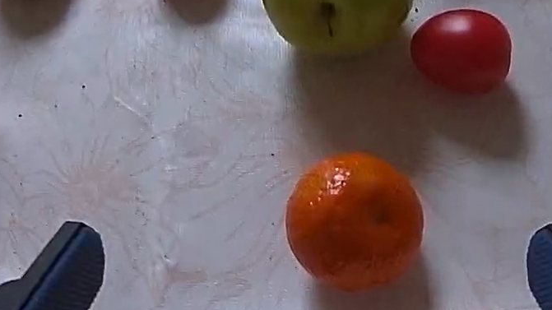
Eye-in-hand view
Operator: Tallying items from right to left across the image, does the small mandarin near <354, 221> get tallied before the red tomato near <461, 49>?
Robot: No.
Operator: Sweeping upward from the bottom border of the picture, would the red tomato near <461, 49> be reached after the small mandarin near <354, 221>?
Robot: Yes.
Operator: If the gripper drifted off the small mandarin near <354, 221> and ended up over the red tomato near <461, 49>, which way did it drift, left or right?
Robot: Right.
